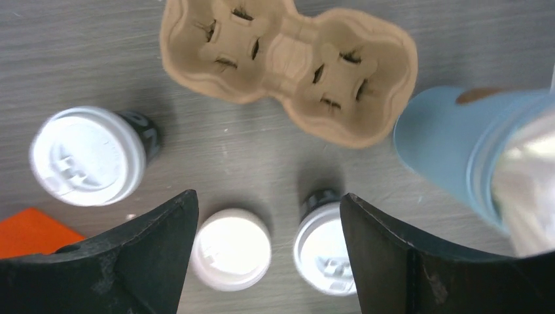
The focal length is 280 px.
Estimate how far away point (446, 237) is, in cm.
37.3
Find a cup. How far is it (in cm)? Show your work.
Position in the image: (95, 145)
Edge pixels: (95, 106), (95, 205)
Span in pixels = 205 - 106 = 99 px
Actual span ≈ 8.5 cm
Distance from the camera = focal length * actual span / span in pixels = 280 * 8.5 / 99 = 24.0 cm
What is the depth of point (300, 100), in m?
0.265
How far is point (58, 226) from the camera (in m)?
0.363
